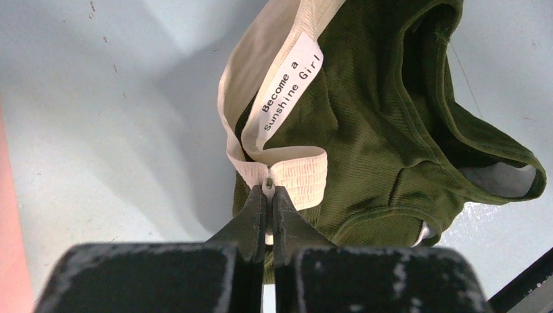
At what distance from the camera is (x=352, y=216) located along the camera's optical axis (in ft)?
0.75

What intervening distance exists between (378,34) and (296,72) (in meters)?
0.07

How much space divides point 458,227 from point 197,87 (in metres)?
0.26

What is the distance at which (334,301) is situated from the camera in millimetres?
31

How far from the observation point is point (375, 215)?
231mm

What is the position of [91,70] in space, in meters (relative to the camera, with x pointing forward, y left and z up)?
(0.156, 0.100, 0.046)

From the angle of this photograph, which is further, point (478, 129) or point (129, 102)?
point (478, 129)

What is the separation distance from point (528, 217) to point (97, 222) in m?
0.39

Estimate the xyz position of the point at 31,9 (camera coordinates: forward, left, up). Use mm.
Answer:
(142, 121, 72)

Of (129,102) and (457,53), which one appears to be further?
(457,53)

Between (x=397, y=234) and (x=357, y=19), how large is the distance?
6.79 inches

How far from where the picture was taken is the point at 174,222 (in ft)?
0.63

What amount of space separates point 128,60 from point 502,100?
287mm

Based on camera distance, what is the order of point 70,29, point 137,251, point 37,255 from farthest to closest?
point 37,255, point 70,29, point 137,251

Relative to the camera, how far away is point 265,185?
0.463ft

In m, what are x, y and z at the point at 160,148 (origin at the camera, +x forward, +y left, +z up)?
(0.177, 0.071, 0.005)

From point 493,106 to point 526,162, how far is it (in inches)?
2.60

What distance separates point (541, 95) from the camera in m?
0.26

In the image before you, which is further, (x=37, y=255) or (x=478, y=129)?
(x=478, y=129)

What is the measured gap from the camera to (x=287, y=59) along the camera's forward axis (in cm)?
16.3

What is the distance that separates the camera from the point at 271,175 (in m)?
0.14

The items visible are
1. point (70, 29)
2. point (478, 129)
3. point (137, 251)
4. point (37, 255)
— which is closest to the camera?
point (137, 251)

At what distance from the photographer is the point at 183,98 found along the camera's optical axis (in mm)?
173
